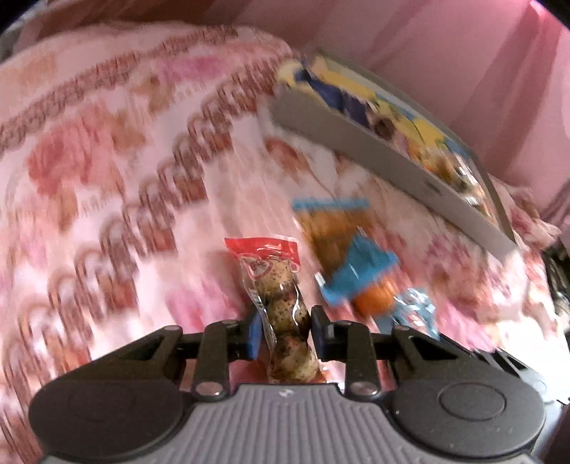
Seen from the camera, of the spot at pixel column 419, row 361 and the flowered blanket seen at column 107, row 179 the further one is the flowered blanket seen at column 107, row 179.
The spot at pixel column 488, row 188 sits 13.5 in from the camera.
Weighing the spot at pixel column 336, row 338 against the spot at pixel column 270, row 181 for camera distance, the nearer is the spot at pixel column 336, row 338.
From where the picture was taken, the spot at pixel column 359, row 359 is about 2.9 in away.
